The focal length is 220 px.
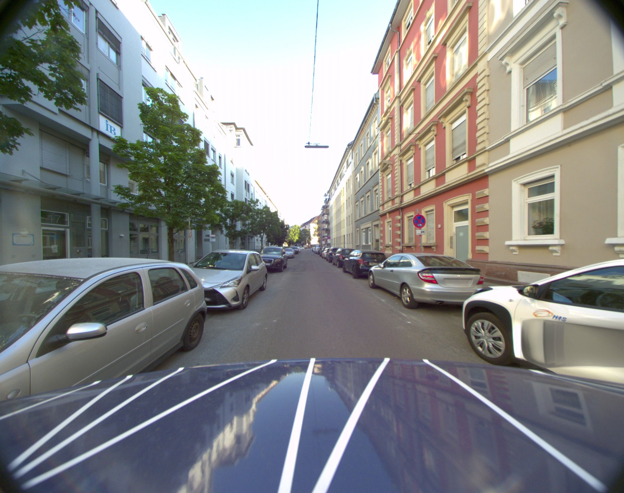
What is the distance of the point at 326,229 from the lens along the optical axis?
202 feet

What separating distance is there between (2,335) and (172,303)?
1407 mm

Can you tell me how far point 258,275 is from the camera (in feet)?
23.2

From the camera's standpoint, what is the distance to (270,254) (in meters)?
15.3

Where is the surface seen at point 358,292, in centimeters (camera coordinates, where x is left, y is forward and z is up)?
(-169, 818, -161)

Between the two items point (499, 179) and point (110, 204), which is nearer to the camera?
point (499, 179)

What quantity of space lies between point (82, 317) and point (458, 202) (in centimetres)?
1181

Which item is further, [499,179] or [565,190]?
[499,179]

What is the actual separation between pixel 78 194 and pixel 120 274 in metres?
10.9

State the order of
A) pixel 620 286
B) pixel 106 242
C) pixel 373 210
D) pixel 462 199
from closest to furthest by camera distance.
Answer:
pixel 620 286
pixel 462 199
pixel 106 242
pixel 373 210

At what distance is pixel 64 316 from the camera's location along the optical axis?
1772 millimetres

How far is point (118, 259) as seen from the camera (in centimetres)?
1156

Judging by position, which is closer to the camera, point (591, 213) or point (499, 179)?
point (591, 213)

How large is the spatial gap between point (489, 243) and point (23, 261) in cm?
1672

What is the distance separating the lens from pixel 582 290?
6.71 ft

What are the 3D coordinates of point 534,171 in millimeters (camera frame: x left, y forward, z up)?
(-6551, 6503, 2278)

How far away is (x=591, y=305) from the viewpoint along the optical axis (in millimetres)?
1941

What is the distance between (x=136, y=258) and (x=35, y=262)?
498 cm

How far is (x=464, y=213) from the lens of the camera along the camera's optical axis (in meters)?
10.5

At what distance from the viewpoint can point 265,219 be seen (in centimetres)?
3114

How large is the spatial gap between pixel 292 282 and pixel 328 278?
6.77 ft

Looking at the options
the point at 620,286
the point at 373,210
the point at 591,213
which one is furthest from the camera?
the point at 373,210

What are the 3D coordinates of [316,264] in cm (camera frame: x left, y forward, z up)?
(-27, 2057, -143)
